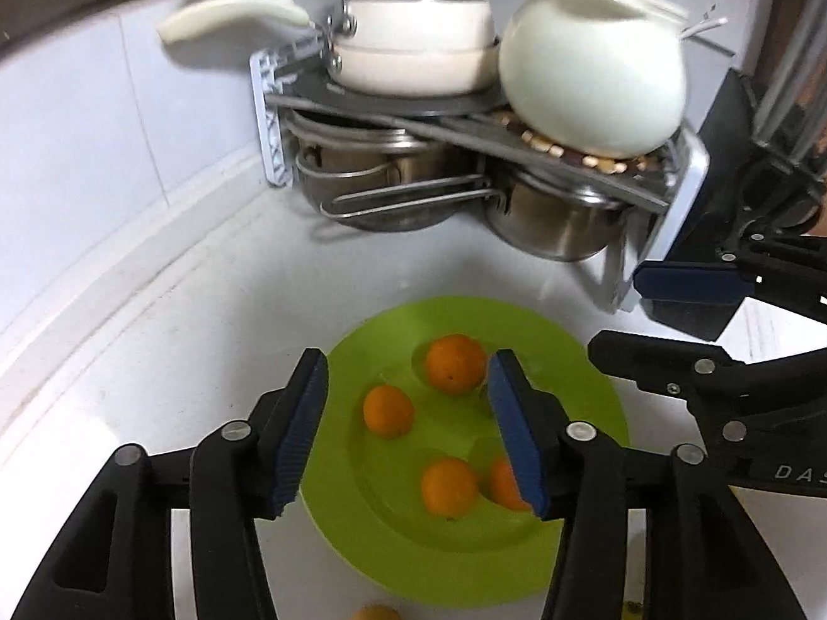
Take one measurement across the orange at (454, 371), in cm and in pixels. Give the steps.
True size ≈ 4.1 cm
Edges: (450, 395), (461, 334)
Size in pixels = √((461 − 450)² + (395 − 334)²) = 62 px
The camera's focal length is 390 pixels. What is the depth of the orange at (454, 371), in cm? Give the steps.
Depth = focal length × true size ÷ size in pixels = 390 × 4.1 ÷ 62 = 25.8 cm
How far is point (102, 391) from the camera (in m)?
0.232
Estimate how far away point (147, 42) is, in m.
0.236
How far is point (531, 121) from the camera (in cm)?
26.4
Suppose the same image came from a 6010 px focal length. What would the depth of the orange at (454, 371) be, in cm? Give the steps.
Depth = focal length × true size ÷ size in pixels = 6010 × 4.1 ÷ 62 = 397.4 cm
